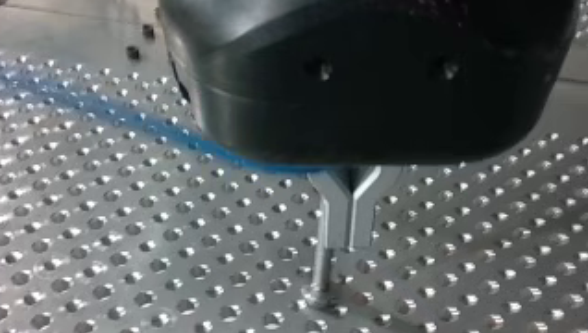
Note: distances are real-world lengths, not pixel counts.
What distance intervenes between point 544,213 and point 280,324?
16.3cm

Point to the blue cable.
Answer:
(100, 106)

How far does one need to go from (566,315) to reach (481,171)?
101 mm

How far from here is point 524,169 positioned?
338 millimetres

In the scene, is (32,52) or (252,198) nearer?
(252,198)

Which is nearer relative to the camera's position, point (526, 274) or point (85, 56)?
point (526, 274)

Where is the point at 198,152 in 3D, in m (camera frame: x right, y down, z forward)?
(-0.057, -0.008, 0.336)

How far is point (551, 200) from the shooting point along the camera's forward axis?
0.32m

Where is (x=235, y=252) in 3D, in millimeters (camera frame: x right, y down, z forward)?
(-29, 43, 281)

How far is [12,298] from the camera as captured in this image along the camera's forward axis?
256 mm

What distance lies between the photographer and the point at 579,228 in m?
0.30

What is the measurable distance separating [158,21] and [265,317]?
27.8 centimetres

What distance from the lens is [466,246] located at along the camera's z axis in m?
0.29

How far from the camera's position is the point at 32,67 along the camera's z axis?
0.39 meters

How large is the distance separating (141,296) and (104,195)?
72mm

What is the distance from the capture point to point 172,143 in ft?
1.12

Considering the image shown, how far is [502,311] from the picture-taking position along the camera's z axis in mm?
261

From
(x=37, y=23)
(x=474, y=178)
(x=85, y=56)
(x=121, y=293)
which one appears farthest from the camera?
(x=37, y=23)
